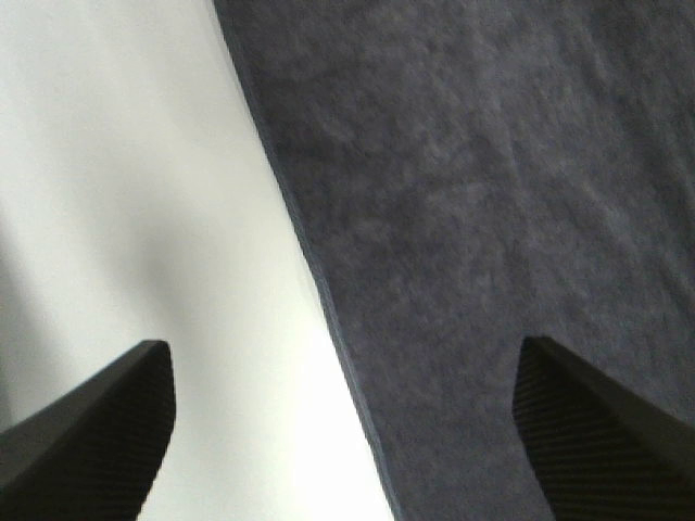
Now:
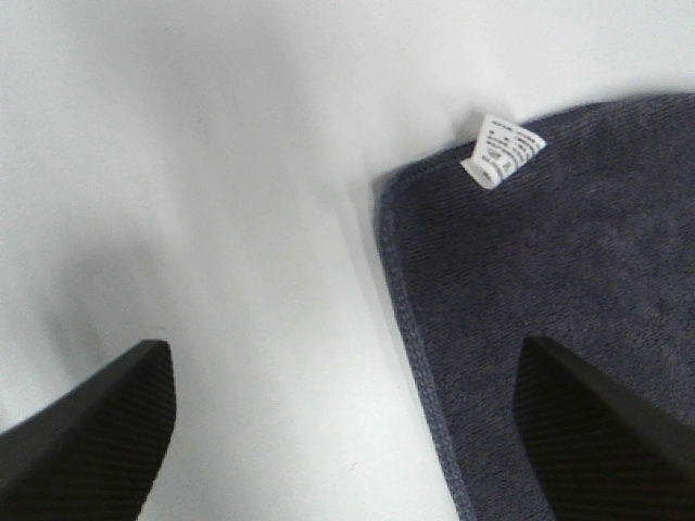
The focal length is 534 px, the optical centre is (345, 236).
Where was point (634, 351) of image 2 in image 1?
[413, 82]
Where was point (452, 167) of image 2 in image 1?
out of view
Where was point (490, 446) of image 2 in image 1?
[303, 142]
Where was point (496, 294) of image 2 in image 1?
[302, 28]
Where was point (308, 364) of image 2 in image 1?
[160, 64]
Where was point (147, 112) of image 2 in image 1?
out of view
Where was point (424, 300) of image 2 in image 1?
[246, 26]
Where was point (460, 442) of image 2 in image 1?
[280, 136]
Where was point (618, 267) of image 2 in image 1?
[396, 17]
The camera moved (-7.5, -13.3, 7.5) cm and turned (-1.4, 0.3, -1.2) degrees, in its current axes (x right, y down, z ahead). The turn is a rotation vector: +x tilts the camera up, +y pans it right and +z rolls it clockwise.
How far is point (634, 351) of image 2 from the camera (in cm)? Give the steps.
Same point in image 1: (413, 82)
Lens distortion: small
With the camera's turn undone = (413, 82) rotated by (1.4, -0.3, 1.2) degrees = (414, 69)
Disparity in y = 69 - 351 = -282 px
Pixels from centre = 69 - 236 = -167 px
Depth = (focal length * move down - pixels from centre * move ahead) / disparity = (534 * (-13.3) - (-167) * 7.5) / (-282) = (-7102.2 - (-1252.5)) / (-282) = -5849.7 / (-282) = 20.7 cm
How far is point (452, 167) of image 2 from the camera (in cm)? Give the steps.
Same point in image 1: out of view, so can't triangulate
Depth by eye: about 18.4 cm
